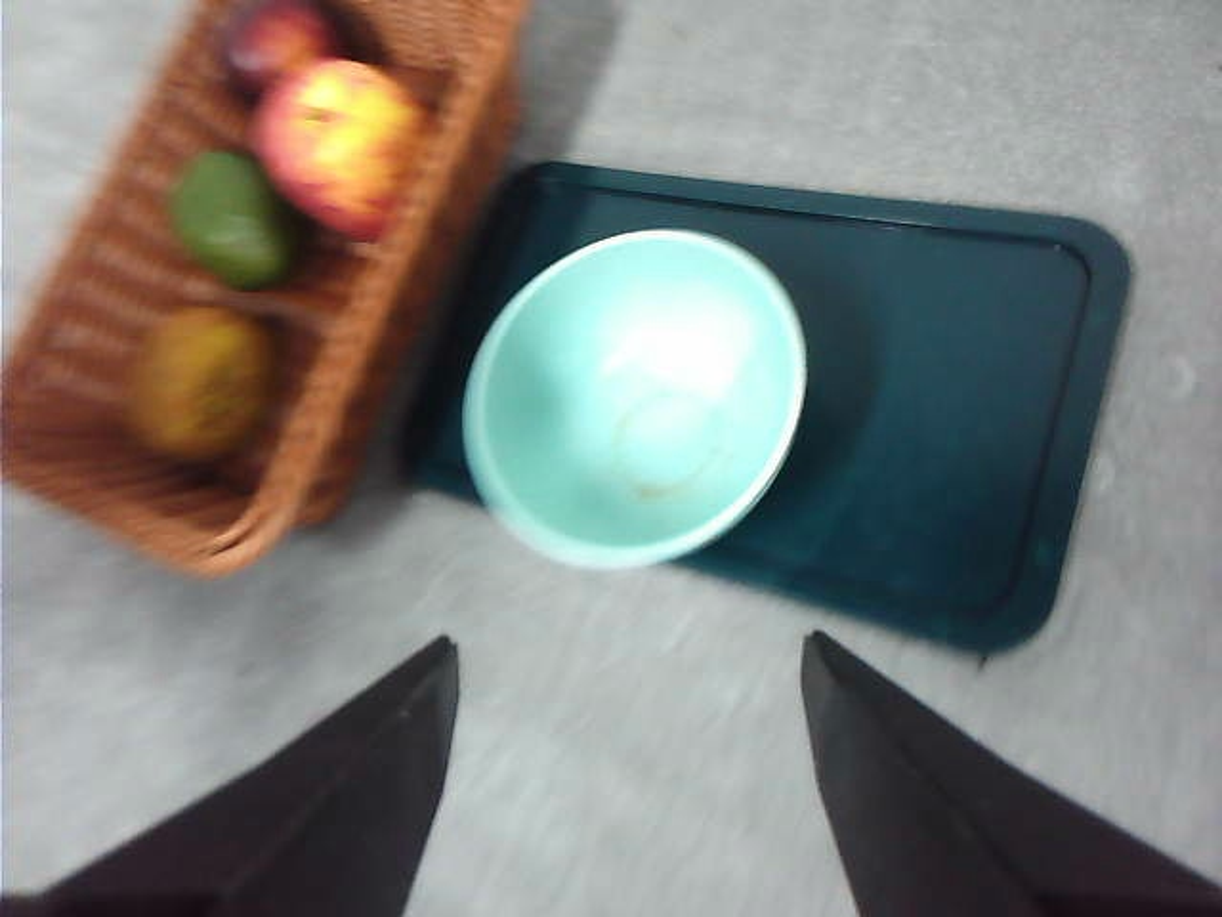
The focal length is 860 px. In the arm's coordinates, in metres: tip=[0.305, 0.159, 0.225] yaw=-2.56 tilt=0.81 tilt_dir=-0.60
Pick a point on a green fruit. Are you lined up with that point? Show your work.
Green fruit: at (233, 218)
Spot straight below the gripper: (839, 737)
Offset right in the picture ≈ -0.232 m
Offset up in the picture ≈ 0.216 m
Picture right, in the arm's axes = (cos(yaw), sin(yaw)) = (cos(-2.56), sin(-2.56)) = (-0.836, -0.549)
Picture up, in the arm's axes = (-sin(yaw), cos(yaw)) = (0.549, -0.836)
Move = offset right · picture right + offset up · picture up = -0.232 · (-0.836, -0.549) + 0.216 · (0.549, -0.836) = (0.313, -0.053) m
Target = tip + move = (0.305, 0.159) + (0.313, -0.053) = (0.618, 0.106) m
Distance to move = √(0.313² + (-0.053)²) = 0.317 m
Lined up (within 0.02 m)? 0.317 ≥ 0.02, so no
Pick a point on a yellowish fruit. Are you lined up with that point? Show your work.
Yellowish fruit: at (201, 383)
Spot straight below the gripper: (839, 737)
Offset right in the picture ≈ -0.244 m
Offset up in the picture ≈ 0.142 m
Picture right, in the arm's axes = (cos(yaw), sin(yaw)) = (cos(-2.56), sin(-2.56)) = (-0.836, -0.549)
Picture up, in the arm's axes = (-sin(yaw), cos(yaw)) = (0.549, -0.836)
Move = offset right · picture right + offset up · picture up = -0.244 · (-0.836, -0.549) + 0.142 · (0.549, -0.836) = (0.282, 0.015) m
Target = tip + move = (0.305, 0.159) + (0.282, 0.015) = (0.587, 0.174) m
Distance to move = √(0.282² + 0.015²) = 0.282 m
Lined up (within 0.02 m)? 0.282 ≥ 0.02, so no
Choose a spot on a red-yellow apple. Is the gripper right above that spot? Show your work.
Red-yellow apple: at (335, 140)
Spot straight below the gripper: (839, 737)
Offset right in the picture ≈ -0.171 m
Offset up in the picture ≈ 0.231 m
Picture right, in the arm's axes = (cos(yaw), sin(yaw)) = (cos(-2.56), sin(-2.56)) = (-0.836, -0.549)
Picture up, in the arm's axes = (-sin(yaw), cos(yaw)) = (0.549, -0.836)
Move = offset right · picture right + offset up · picture up = -0.171 · (-0.836, -0.549) + 0.231 · (0.549, -0.836) = (0.270, -0.099) m
Target = tip + move = (0.305, 0.159) + (0.270, -0.099) = (0.575, 0.060) m
Distance to move = √(0.270² + (-0.099)²) = 0.288 m
Lined up (within 0.02 m)? 0.288 ≥ 0.02, so no
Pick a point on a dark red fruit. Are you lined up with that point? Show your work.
Dark red fruit: at (277, 37)
Spot straight below the gripper: (839, 737)
Offset right in the picture ≈ -0.218 m
Offset up in the picture ≈ 0.307 m
Picture right, in the arm's axes = (cos(yaw), sin(yaw)) = (cos(-2.56), sin(-2.56)) = (-0.836, -0.549)
Picture up, in the arm's axes = (-sin(yaw), cos(yaw)) = (0.549, -0.836)
Move = offset right · picture right + offset up · picture up = -0.218 · (-0.836, -0.549) + 0.307 · (0.549, -0.836) = (0.351, -0.137) m
Target = tip + move = (0.305, 0.159) + (0.351, -0.137) = (0.656, 0.022) m
Distance to move = √(0.351² + (-0.137)²) = 0.377 m
Lined up (within 0.02 m)? 0.377 ≥ 0.02, so no
